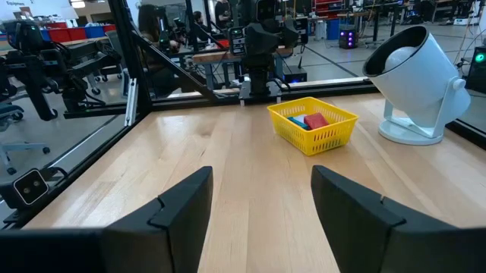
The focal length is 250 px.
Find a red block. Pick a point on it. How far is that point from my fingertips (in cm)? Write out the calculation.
Where the fingertips would meet: pixel (266, 177), depth ≈ 10.9 cm
Red block: pixel (314, 120), depth ≈ 46.8 cm
Forward = object depth - fingertip depth = 46.8 - 10.9 = 35.9 cm
Right of the fingertips ≈ 12.7 cm
Down from the fingertips ≈ -4.8 cm
Total distance = √(forward² + right² + down²) = √(35.9² + 12.7² + (-4.8)²) = 38.4 cm
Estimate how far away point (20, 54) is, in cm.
67.0
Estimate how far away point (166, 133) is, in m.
0.605
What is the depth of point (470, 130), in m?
0.427
